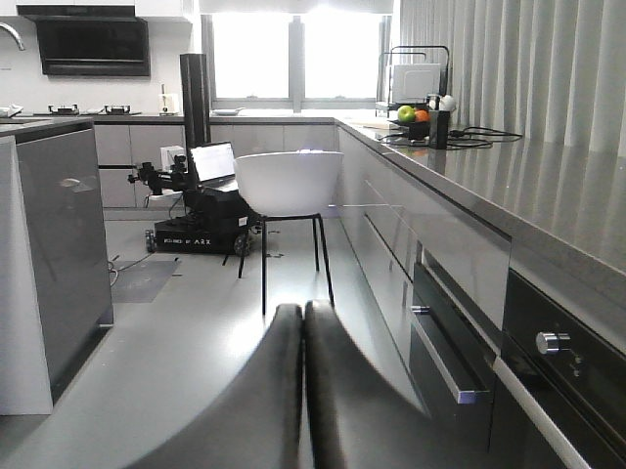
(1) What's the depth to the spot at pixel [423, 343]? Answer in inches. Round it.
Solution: In this image, the depth of the spot at pixel [423, 343] is roughly 56 in.
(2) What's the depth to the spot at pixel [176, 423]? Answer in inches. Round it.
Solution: In this image, the depth of the spot at pixel [176, 423] is roughly 60 in.
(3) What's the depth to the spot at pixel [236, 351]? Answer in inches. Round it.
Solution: In this image, the depth of the spot at pixel [236, 351] is roughly 76 in.
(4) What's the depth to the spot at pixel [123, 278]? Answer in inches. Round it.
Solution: In this image, the depth of the spot at pixel [123, 278] is roughly 107 in.
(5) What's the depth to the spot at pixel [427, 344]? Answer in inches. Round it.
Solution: In this image, the depth of the spot at pixel [427, 344] is roughly 50 in.
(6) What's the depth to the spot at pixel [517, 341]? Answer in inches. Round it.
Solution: In this image, the depth of the spot at pixel [517, 341] is roughly 32 in.
